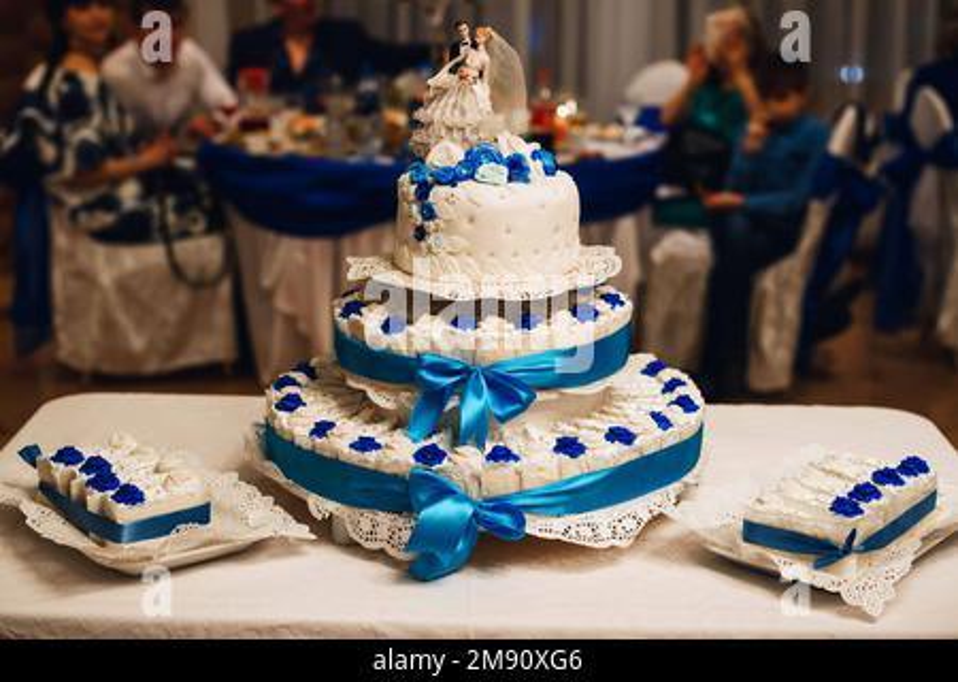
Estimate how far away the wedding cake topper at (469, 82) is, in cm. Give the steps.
Endpoints: (465, 24), (465, 147)
Real size ≈ 22.4 cm
Size in the image = 147 - 24 = 123 px
Focal length ≈ 1560 px
Depth = focal length * real size / size in the image = 1560 * 22.4 / 123 = 284.1 cm
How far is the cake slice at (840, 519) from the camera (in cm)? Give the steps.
Endpoints: (742, 541), (935, 474)
Real size ≈ 34.6 cm
Size in the image = sqrt((935 - 742)^2 + (541 - 474)^2) = 204 px
Depth = focal length * real size / size in the image = 1560 * 34.6 / 204 = 264.6 cm
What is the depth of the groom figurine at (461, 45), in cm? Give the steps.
Endpoints: (463, 20), (453, 71)
Real size ≈ 9.4 cm
Size in the image = sqrt((463 - 453)^2 + (71 - 20)^2) = 52 px
Depth = focal length * real size / size in the image = 1560 * 9.4 / 52 = 282.0 cm
